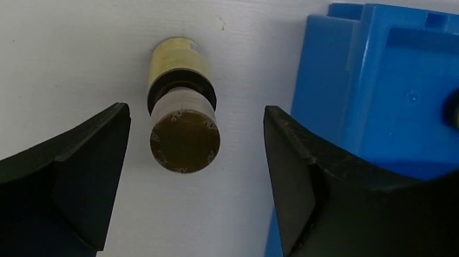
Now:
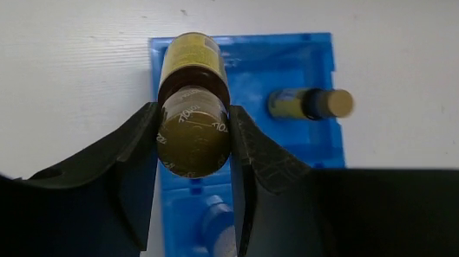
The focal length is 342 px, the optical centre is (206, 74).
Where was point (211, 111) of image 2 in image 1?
moved
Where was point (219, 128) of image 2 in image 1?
moved
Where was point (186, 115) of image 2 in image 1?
moved
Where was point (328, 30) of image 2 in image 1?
out of view
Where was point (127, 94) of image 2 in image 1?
[252, 55]
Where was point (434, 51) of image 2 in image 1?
out of view
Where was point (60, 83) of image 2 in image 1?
[154, 20]
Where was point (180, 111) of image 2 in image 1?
moved
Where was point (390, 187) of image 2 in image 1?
on the gripper
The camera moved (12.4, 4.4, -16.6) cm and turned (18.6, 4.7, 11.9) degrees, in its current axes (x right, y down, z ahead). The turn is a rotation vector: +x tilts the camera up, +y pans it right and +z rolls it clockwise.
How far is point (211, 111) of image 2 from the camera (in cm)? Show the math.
Same point in image 1: it moved, so can't triangulate
Depth ≈ 13.0 cm
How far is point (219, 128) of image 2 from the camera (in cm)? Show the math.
Same point in image 1: it moved, so can't triangulate
Depth ≈ 12.7 cm
